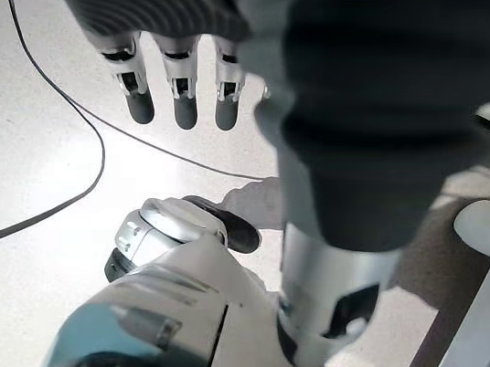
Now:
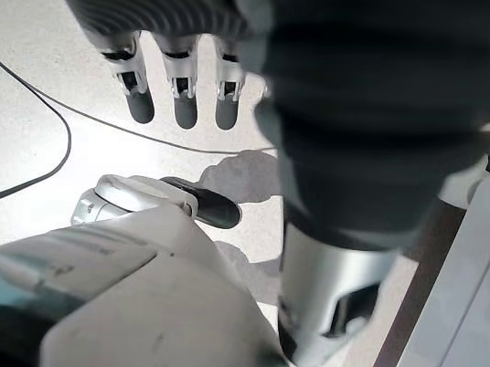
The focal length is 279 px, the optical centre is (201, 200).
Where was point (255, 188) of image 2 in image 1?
[275, 215]
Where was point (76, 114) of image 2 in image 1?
[109, 127]
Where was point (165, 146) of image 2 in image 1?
[192, 166]
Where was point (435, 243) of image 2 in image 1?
[459, 288]
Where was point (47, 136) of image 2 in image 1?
[81, 148]
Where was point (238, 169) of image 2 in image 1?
[260, 194]
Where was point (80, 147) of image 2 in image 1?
[113, 161]
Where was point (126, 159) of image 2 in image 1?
[153, 175]
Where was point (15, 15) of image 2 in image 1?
[65, 34]
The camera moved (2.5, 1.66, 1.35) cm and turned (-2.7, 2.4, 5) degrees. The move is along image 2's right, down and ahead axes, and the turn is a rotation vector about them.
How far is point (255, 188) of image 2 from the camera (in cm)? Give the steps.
Match in image 1: (275, 215)
Lens distortion: small
Corrected for the turn = (275, 215) rotated by (2.7, -2.4, -5) degrees = (263, 196)
Parallax in x = 263 - 255 = 8 px, too small to triangulate
Depth by eye ≈ 63.9 cm
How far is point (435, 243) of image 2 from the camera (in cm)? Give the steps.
Match in image 1: (459, 288)
Lens distortion: too large to triangulate
Depth by eye ≈ 62.2 cm
